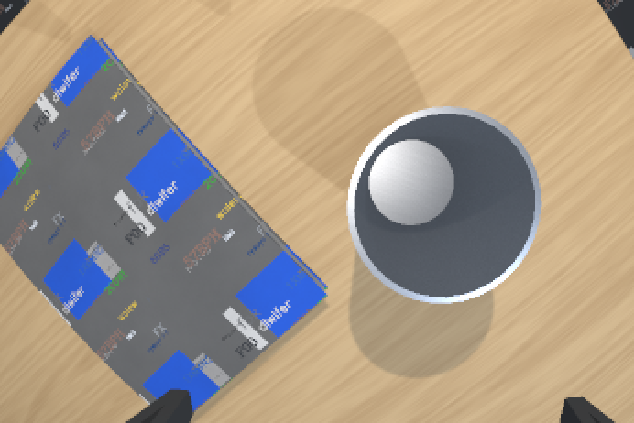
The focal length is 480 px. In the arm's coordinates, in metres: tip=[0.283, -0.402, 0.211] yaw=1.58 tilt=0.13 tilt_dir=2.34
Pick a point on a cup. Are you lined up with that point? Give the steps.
Cup: at (444, 204)
Where the gripper would land: (349, 226)
Gap right in the image ≈ 0.062 m
Gap up in the image ≈ 0.016 m
Image right, in the arm's axes = (cos(yaw), sin(yaw)) = (cos(1.58), sin(1.58)) = (-0.009, 1.000)
Image up, in the arm's axes = (-sin(yaw), cos(yaw)) = (-1.000, -0.009)
Move = gap right * image right + gap up * image up = 0.062 * (-0.009, 1.000) + 0.016 * (-1.000, -0.009) = (-0.017, 0.062) m
New position = tip + move = (0.283, -0.402) + (-0.017, 0.062) = (0.266, -0.340) m
Distance to move = sqrt((-0.017)^2 + 0.062^2) = 0.064 m
Lined up (within 0.02 m)? 0.064 >= 0.02, so no
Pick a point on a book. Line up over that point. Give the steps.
Book: at (140, 235)
Where the gripper would land: (349, 226)
Gap right in the image ≈ -0.140 m
Gap up in the image ≈ -0.003 m
Image right, in the arm's axes = (cos(yaw), sin(yaw)) = (cos(1.58), sin(1.58)) = (-0.009, 1.000)
Image up, in the arm's axes = (-sin(yaw), cos(yaw)) = (-1.000, -0.009)
Move = gap right * image right + gap up * image up = -0.140 * (-0.009, 1.000) + (-0.003) * (-1.000, -0.009) = (0.004, -0.140) m
New position = tip + move = (0.283, -0.402) + (0.004, -0.140) = (0.287, -0.542) m
Distance to move = sqrt(0.004^2 + (-0.140)^2) = 0.140 m
Lined up to begin with (within 0.02 m)? 0.140 >= 0.02, so no
